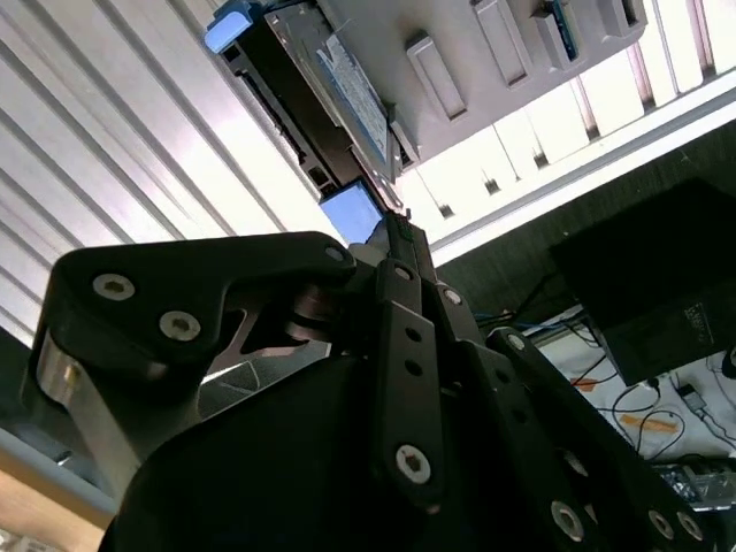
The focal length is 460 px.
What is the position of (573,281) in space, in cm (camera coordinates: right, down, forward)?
(54.2, 2.0, 118.9)

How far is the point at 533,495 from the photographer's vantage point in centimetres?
6.7

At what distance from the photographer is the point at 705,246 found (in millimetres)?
1017

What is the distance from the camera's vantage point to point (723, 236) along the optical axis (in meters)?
1.005

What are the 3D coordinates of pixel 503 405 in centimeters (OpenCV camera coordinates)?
(2.5, 2.4, 8.3)

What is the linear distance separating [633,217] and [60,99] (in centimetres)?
127.9

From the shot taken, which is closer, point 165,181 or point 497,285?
point 165,181

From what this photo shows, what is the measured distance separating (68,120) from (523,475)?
0.378 metres

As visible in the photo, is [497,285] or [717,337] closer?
[717,337]

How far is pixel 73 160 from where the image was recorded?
0.342 meters

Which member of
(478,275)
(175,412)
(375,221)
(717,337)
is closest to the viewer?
(175,412)

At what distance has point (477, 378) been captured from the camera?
0.090m

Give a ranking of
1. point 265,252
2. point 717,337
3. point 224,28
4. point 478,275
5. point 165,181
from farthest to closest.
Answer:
1. point 478,275
2. point 717,337
3. point 165,181
4. point 224,28
5. point 265,252

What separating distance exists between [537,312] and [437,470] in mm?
1438

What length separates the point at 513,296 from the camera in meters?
1.420

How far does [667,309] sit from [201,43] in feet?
3.470

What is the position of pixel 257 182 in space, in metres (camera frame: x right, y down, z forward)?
(-0.084, -0.070, 0.351)

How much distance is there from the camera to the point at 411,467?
64 millimetres

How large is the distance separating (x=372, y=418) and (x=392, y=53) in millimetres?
275

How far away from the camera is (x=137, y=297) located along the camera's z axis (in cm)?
7.4

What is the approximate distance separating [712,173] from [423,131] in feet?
4.018

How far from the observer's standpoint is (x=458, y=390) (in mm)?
95

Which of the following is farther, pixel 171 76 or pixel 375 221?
pixel 171 76
